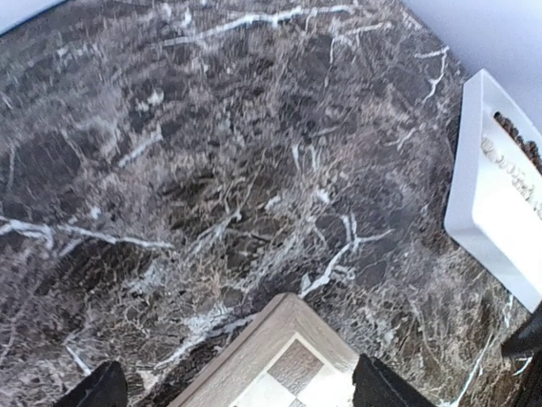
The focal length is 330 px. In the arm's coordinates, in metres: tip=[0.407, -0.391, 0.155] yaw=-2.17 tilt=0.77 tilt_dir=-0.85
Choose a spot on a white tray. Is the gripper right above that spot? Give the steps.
White tray: at (490, 217)
Spot straight below the gripper: (194, 343)
Gap right in the image: about 0.347 m
Gap up in the image: about 0.104 m
Image right, in the arm's axes = (cos(yaw), sin(yaw)) = (cos(-2.17), sin(-2.17)) = (-0.564, -0.826)
Image up, in the arm's axes = (-sin(yaw), cos(yaw)) = (0.826, -0.564)
Move = gap right * image right + gap up * image up = 0.347 * (-0.564, -0.826) + 0.104 * (0.826, -0.564) = (-0.110, -0.345) m
Goal = tip + move = (0.407, -0.391) + (-0.110, -0.345) = (0.297, -0.736) m
Length of the move = sqrt((-0.110)^2 + (-0.345)^2) = 0.362 m
Lined up (within 0.02 m)? 0.362 >= 0.02, so no
